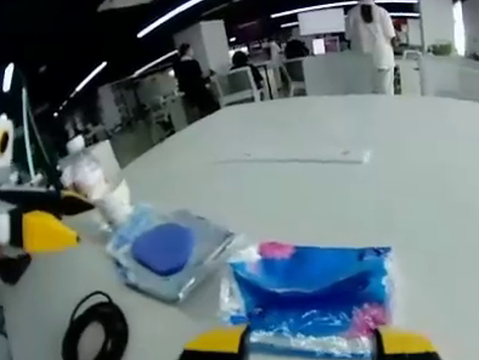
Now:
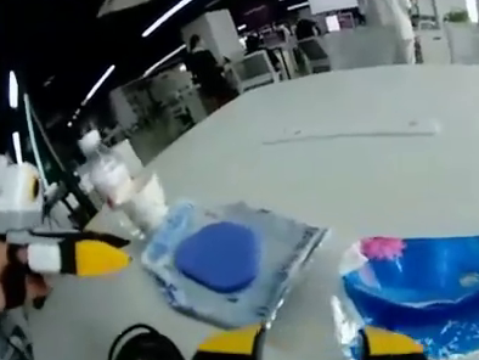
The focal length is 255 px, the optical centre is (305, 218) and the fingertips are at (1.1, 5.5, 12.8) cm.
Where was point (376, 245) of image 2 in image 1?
[270, 248]
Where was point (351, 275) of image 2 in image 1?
[239, 265]
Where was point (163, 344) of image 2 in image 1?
[114, 310]
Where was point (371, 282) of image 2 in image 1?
[254, 272]
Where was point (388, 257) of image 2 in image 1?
[276, 257]
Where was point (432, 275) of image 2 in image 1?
[308, 273]
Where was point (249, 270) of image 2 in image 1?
[181, 260]
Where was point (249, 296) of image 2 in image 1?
[178, 277]
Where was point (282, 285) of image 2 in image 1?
[198, 270]
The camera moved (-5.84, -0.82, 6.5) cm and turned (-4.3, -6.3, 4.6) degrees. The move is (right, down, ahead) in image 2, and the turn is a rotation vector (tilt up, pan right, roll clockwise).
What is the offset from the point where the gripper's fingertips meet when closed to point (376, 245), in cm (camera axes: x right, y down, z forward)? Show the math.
Same point in image 1: (270, 248)
Lens distortion: small
Corrected for the turn = (270, 248) rotated by (4.3, 6.3, -4.6) degrees = (300, 230)
Disparity in x = 300 - 376 = -76 px
Pixels from centre = 300 - 305 = -5 px
Depth = (focal length * move right - pixels from centre * move ahead) / disparity = (255 * (-5.84) - (-5) * 6.5) / (-76) = (-1489.2 - (-32.5)) / (-76) = -1456.7 / (-76) = 19.2 cm
Right of the camera ≈ 5.5 cm
Down from the camera ≈ 2.1 cm
Offset = (right, down, depth) - fingertips = (5.5, 2.1, 19.2) - (1.1, 5.5, 12.8) = (4.4, -3.4, 6.4) cm
Between the fingers? no
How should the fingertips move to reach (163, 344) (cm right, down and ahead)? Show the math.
Same point in image 1: (114, 310)
Lens distortion: too large to triangulate
Estimated depth ≈ 17.2 cm
Right of the camera ≈ -12.0 cm
Down from the camera ≈ 10.7 cm
Offset = (right, down, depth) - fingertips = (-12.0, 10.7, 17.2) - (1.1, 5.5, 12.8) = (-13.1, 5.2, 4.4) cm
Between the fingers? no
